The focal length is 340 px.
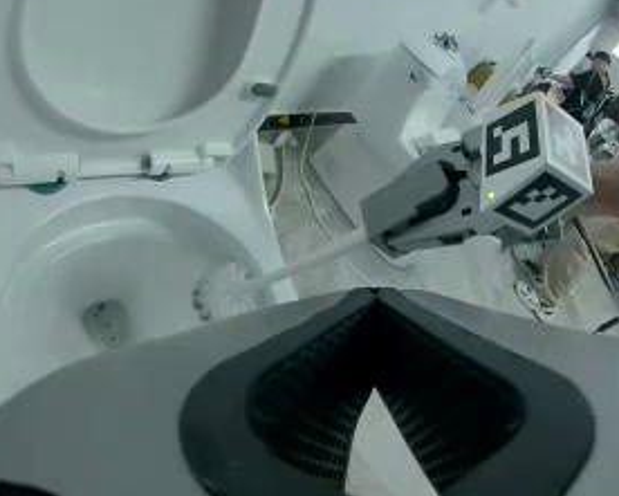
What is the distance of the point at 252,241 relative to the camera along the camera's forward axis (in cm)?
49.6

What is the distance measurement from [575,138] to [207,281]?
498 mm

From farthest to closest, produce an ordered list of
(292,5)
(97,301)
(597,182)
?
(97,301)
(292,5)
(597,182)

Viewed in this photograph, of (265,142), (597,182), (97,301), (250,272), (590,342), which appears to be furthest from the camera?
(265,142)

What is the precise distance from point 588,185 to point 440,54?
938 millimetres

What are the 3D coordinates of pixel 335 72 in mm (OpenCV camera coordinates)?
(82, -629, 1119)

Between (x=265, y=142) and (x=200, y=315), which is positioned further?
(x=265, y=142)

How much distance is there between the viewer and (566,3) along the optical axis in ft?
5.19

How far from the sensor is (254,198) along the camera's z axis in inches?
20.16

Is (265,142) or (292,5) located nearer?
(292,5)

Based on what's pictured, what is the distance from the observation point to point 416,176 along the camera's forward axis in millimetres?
314

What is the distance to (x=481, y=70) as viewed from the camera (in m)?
1.81

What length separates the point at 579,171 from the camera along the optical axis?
0.20 m

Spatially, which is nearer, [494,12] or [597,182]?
[597,182]

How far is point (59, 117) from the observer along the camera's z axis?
283 millimetres

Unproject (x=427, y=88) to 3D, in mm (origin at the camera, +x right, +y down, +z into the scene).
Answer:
(354, -466, 898)

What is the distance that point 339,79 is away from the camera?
117.1 cm

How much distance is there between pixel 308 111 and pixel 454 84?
58.6 cm

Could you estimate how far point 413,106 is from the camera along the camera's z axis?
3.090 feet

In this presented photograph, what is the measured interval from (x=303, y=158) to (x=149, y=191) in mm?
918

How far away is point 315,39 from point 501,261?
1.66 metres

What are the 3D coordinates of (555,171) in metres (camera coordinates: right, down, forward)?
(0.161, -0.040, 0.187)

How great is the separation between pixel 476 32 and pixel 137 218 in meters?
1.76
